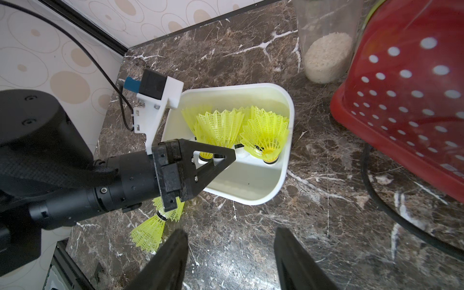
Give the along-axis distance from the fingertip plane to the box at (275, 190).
9.2 centimeters along the approach axis.
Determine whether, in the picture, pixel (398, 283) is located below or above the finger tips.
In the picture, pixel (398, 283) is below the finger tips.
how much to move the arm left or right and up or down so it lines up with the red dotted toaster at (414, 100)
You'd go 12.8 centimeters right and 6.2 centimeters up.
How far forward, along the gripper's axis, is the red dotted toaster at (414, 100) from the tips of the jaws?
5.3 centimeters or so.
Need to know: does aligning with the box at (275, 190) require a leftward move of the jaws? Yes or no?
no
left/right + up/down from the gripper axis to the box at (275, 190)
It's 5.3 centimeters right and 4.8 centimeters down.
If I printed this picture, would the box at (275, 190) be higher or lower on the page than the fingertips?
The box at (275, 190) is higher in the picture.
